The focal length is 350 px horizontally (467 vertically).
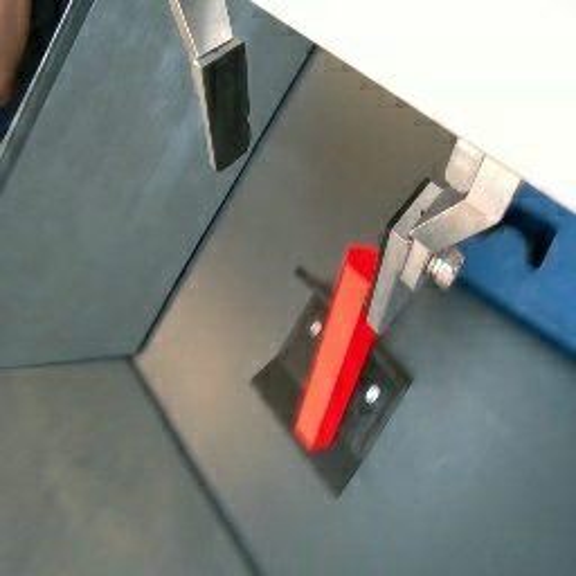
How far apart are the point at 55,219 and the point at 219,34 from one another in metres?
0.365

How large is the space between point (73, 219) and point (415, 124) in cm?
39.6

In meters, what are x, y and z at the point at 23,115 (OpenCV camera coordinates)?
(-0.290, -0.145, 0.392)

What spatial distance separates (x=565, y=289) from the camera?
0.259 m

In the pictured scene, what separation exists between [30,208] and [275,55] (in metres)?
0.315

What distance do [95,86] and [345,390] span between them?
1.177 ft

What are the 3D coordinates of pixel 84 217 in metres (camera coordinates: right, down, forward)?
(-0.235, -0.063, 0.415)

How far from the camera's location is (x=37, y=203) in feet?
1.321

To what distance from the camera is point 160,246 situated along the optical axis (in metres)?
0.439

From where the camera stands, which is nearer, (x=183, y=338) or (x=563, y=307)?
(x=563, y=307)

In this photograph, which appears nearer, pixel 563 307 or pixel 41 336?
pixel 563 307

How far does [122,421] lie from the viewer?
429mm

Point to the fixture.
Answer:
[334, 401]

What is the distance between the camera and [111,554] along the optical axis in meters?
0.356

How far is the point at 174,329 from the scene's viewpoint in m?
0.455

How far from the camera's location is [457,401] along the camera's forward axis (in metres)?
0.322

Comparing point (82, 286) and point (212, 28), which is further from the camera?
point (82, 286)

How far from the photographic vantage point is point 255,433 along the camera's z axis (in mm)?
395
